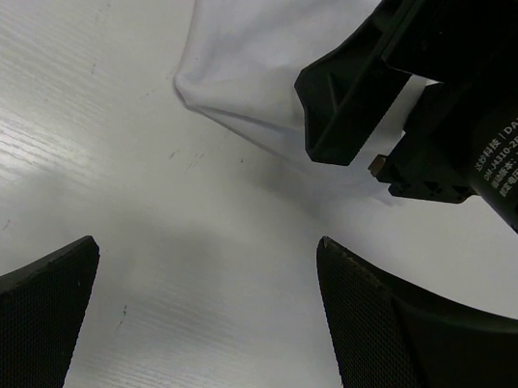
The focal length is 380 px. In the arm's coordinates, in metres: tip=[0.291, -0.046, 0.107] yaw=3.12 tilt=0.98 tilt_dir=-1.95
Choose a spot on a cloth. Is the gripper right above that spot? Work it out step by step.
Cloth: at (265, 19)
Going straight down, the gripper lands at: (140, 226)
Offset right in the picture ≈ 0.085 m
Offset up in the picture ≈ 0.144 m
Picture right, in the arm's axes = (cos(yaw), sin(yaw)) = (cos(3.12), sin(3.12)) = (-1.000, 0.022)
Picture up, in the arm's axes = (-sin(yaw), cos(yaw)) = (-0.022, -1.000)
Move = offset right · picture right + offset up · picture up = 0.085 · (-1.000, 0.022) + 0.144 · (-0.022, -1.000) = (-0.088, -0.142) m
Target = tip + move = (0.291, -0.046) + (-0.088, -0.142) = (0.203, -0.188) m
Length of the move = √((-0.088)² + (-0.142)²) = 0.167 m
Lined up (within 0.02 m)? 0.167 ≥ 0.02, so no
